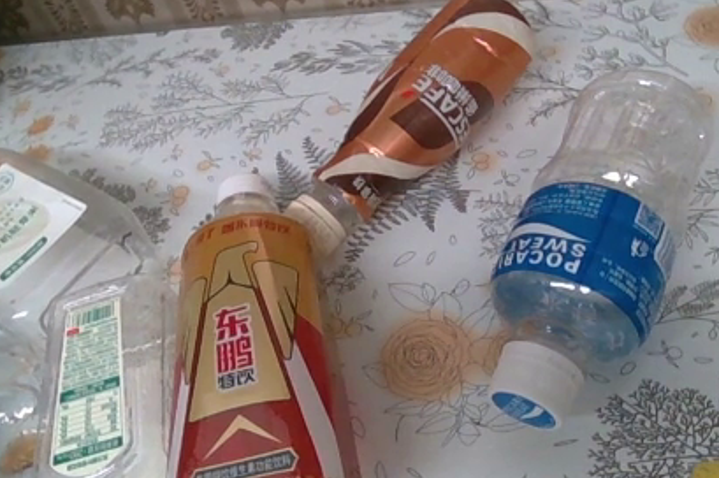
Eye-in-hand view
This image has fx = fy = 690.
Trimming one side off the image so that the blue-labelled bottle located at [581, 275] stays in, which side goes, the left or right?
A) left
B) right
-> A
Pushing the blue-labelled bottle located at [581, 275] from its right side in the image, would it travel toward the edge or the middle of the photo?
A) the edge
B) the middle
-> B
